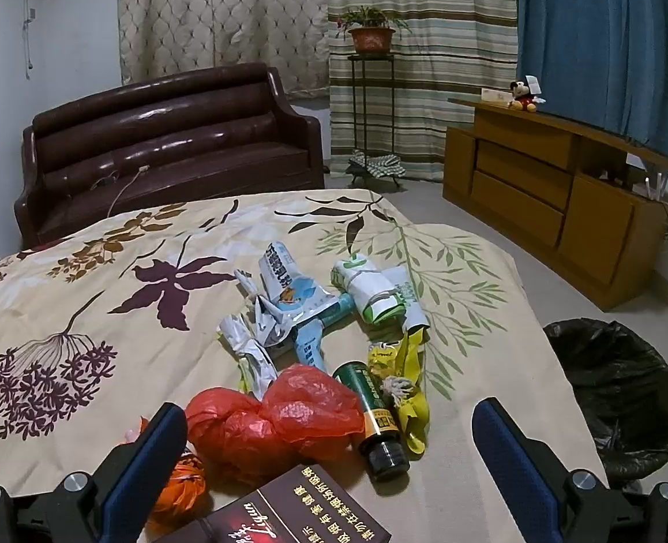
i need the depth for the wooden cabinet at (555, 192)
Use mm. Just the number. 1346
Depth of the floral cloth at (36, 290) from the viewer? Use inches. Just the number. 13.1
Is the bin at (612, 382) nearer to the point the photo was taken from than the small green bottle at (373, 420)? nope
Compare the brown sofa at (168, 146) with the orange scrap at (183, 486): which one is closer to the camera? orange scrap
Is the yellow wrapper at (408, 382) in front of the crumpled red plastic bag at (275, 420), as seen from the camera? nope
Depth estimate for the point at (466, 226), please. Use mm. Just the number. 1883
